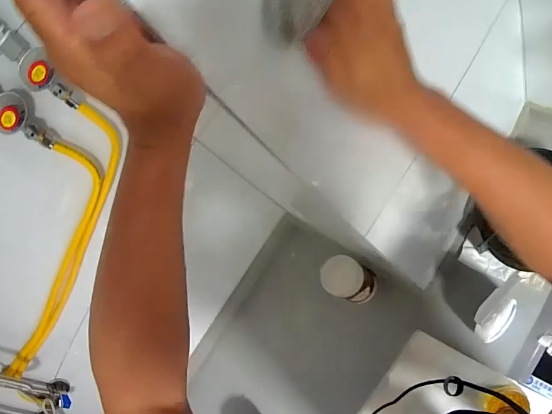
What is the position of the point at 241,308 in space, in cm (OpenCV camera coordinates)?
(-9.8, 27.0, 100.2)

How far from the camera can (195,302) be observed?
98.6 centimetres

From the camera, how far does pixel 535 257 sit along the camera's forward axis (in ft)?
0.934

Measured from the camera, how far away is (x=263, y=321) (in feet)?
3.147

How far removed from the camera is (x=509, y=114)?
2.446 feet

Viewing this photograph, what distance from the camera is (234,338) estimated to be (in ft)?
3.227

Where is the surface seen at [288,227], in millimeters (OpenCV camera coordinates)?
(31, 55, 1016)

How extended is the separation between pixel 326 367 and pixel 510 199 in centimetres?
68.5

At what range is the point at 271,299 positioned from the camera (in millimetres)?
972

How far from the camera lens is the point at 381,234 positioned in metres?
0.509

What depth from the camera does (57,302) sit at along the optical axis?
0.685 m

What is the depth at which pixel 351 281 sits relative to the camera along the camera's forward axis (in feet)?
2.546

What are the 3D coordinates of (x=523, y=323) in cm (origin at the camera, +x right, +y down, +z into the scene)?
(49.4, 26.3, 65.5)
